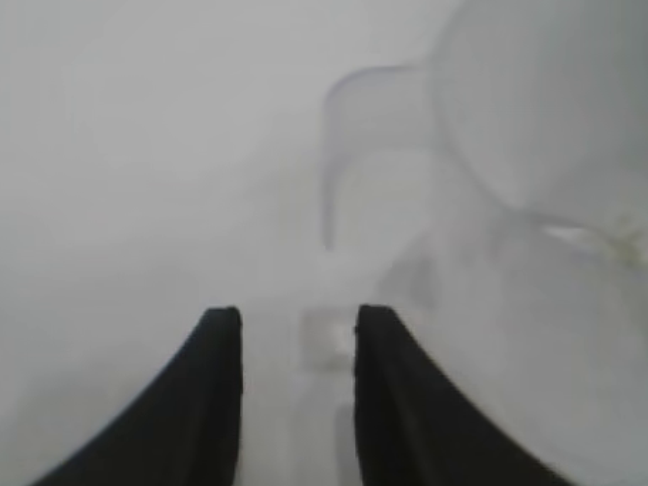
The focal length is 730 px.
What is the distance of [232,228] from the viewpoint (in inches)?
8.45

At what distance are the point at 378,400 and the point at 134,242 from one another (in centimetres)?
13.5

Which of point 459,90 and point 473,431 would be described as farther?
point 459,90

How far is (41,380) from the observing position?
0.621ft

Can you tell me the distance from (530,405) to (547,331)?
0.068 feet

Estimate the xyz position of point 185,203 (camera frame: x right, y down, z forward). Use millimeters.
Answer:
(-42, -12, 221)

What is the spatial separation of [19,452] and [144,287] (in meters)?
0.051

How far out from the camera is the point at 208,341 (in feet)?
0.345

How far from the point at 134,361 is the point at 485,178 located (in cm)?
11.3

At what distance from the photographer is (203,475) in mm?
85

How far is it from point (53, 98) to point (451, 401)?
209 mm

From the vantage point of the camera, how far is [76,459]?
0.078 meters

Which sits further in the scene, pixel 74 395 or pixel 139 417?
pixel 74 395

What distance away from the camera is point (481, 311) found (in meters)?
0.193

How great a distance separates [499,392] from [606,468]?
0.088 feet

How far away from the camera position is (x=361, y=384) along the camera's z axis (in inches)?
4.36

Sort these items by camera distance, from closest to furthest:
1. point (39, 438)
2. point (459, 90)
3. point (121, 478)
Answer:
point (121, 478) → point (39, 438) → point (459, 90)

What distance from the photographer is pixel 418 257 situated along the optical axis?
0.204 m

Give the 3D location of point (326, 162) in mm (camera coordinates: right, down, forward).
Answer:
(1, -25, 228)

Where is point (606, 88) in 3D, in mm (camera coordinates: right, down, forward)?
(91, -50, 239)

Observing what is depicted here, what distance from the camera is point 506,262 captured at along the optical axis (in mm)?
202

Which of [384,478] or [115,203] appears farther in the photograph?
[115,203]

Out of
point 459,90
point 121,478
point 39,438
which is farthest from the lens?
point 459,90
